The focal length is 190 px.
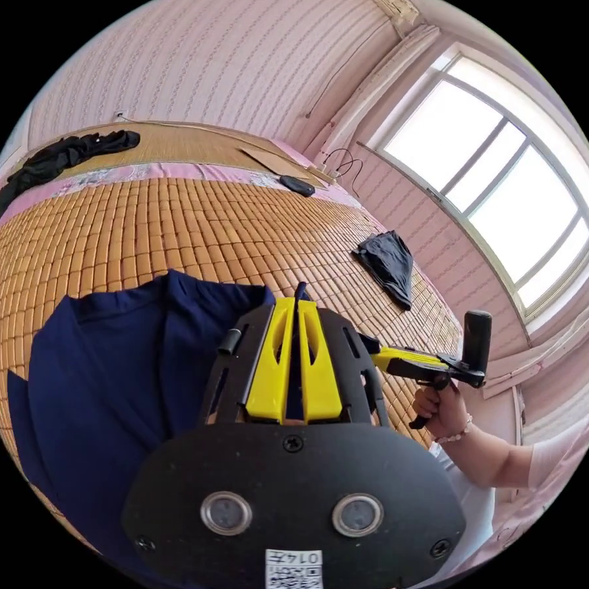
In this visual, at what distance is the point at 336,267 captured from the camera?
45.7cm

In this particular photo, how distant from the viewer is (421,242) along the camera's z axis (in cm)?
125.5

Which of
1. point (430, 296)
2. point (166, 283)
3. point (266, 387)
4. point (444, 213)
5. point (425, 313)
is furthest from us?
point (444, 213)

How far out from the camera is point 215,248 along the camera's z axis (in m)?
0.312

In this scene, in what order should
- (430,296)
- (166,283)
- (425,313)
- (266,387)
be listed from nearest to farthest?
(266,387) → (166,283) → (425,313) → (430,296)

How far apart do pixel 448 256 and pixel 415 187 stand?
616 millimetres

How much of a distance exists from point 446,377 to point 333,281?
0.297m

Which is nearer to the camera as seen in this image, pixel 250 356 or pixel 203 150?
pixel 250 356

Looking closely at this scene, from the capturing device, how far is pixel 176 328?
0.645 feet

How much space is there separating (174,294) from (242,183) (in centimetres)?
46.7

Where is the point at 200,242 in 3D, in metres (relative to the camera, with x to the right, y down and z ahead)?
(-0.170, -0.094, 0.303)

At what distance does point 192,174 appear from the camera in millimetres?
430

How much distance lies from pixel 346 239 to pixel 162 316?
56.1 centimetres

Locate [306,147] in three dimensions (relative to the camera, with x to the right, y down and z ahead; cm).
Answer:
(11.5, -149.8, 154.9)

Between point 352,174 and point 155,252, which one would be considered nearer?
point 155,252

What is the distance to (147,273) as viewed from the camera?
0.224m

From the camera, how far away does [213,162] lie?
0.535 m

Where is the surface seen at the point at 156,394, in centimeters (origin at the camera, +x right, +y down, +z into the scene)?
(-15.1, 10.7, 15.1)

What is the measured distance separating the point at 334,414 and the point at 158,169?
0.664m

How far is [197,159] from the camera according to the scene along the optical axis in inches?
19.81

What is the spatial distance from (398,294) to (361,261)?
0.495ft

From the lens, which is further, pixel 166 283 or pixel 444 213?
pixel 444 213

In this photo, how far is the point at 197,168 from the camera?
0.464 m
